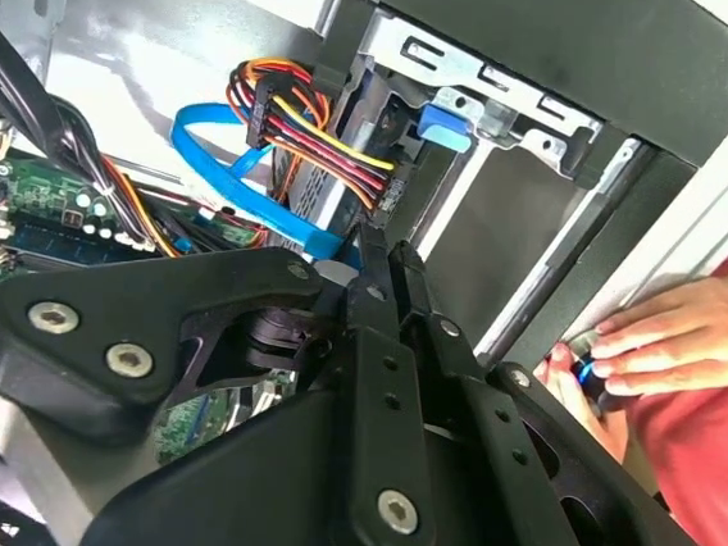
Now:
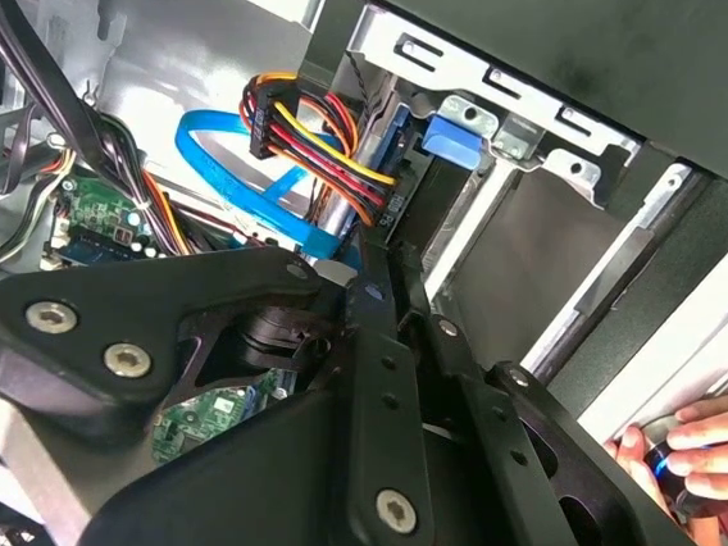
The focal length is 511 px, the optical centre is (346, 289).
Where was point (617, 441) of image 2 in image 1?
[548, 357]
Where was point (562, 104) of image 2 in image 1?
[542, 94]
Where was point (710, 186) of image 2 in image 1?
[656, 157]
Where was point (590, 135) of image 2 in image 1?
[564, 119]
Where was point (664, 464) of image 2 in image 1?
[587, 371]
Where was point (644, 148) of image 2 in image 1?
[605, 127]
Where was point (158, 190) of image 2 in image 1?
[118, 172]
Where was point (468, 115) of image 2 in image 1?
[458, 104]
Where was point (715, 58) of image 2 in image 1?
[665, 53]
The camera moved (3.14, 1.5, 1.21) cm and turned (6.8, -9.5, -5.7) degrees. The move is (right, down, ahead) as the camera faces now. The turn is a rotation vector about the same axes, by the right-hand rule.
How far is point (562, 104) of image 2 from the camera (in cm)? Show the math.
Match in image 1: (542, 94)
Lens distortion: small
Corrected for the turn = (542, 94) rotated by (-6.8, 9.5, 5.7) degrees = (654, 173)
Shift in x = 654 − 562 = 92 px
Pixels from centre = 654 − 346 = 308 px
Depth = (focal length × move right − pixels from centre × move ahead) / shift = (511 × 3.14 − 308 × 1.21) / 92 = (1604.54 − 372.68) / 92 = 1231.86 / 92 = 13.4 cm
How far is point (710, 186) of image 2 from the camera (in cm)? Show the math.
Match in image 1: (656, 157)
Lens distortion: small
Corrected for the turn = (656, 157) rotated by (-6.8, 9.5, 5.7) degrees = (788, 246)
Shift in x = 788 − 710 = 78 px
Pixels from centre = 788 − 346 = 442 px
Depth = (focal length × move right − pixels from centre × move ahead) / shift = (511 × 3.14 − 442 × 1.21) / 78 = (1604.54 − 534.82) / 78 = 1069.72 / 78 = 13.7 cm
